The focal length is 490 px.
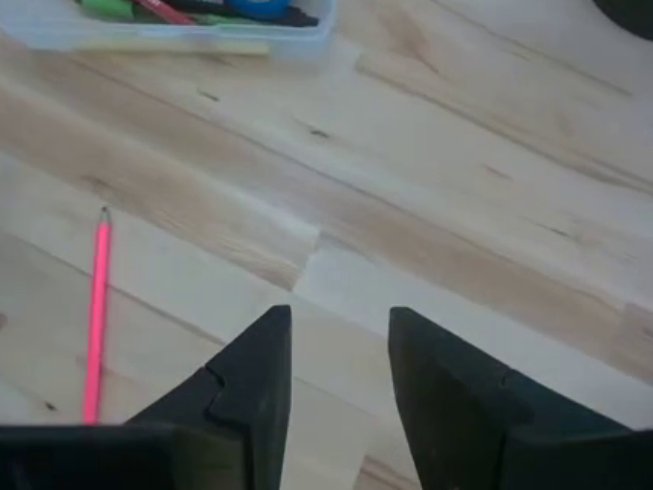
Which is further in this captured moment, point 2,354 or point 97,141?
point 97,141

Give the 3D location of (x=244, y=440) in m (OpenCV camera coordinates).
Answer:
(-0.010, 0.022, 0.056)

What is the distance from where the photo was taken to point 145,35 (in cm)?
29.3

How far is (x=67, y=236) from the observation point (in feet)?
0.965

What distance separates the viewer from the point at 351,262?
30.9cm

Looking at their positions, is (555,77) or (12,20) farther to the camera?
(555,77)

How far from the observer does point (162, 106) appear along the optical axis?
31.8 centimetres

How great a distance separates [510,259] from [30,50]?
1.139 feet

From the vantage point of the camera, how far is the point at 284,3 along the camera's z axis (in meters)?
0.310

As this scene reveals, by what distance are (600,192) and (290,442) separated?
257 millimetres

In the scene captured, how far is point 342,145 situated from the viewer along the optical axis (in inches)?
12.77

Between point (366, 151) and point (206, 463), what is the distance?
0.297 m

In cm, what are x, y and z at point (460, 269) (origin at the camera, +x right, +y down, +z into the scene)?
(8.4, 1.6, 31.5)

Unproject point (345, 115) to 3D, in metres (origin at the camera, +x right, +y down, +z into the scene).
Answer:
(0.012, -0.087, 0.329)

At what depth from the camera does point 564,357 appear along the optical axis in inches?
12.22

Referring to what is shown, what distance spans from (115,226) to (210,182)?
0.066m

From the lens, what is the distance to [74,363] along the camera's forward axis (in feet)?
0.917

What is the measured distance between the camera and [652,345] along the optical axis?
31.8 cm

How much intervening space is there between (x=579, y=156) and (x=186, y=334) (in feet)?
0.928

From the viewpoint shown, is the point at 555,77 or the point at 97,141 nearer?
the point at 97,141

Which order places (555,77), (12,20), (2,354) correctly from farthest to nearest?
(555,77) → (12,20) → (2,354)

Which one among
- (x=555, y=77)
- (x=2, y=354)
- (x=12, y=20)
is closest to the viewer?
(x=2, y=354)

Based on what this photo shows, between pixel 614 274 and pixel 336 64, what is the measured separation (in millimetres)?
228
